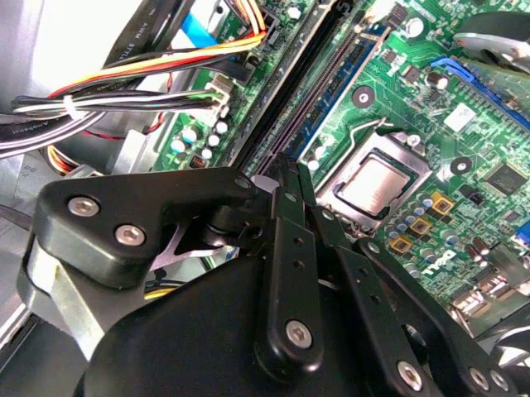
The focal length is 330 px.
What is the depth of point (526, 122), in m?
0.168
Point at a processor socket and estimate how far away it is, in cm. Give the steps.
Location: (374, 181)
Opposite edges: (343, 214), (407, 147)
Apparent size = √((407 − 343)² + (214 − 147)²) = 93 px
True size ≈ 5.5 cm
Distance = focal length × true size / apparent size = 330 × 5.5 / 93 = 19.5 cm
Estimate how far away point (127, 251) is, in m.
0.070
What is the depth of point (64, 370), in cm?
20.8
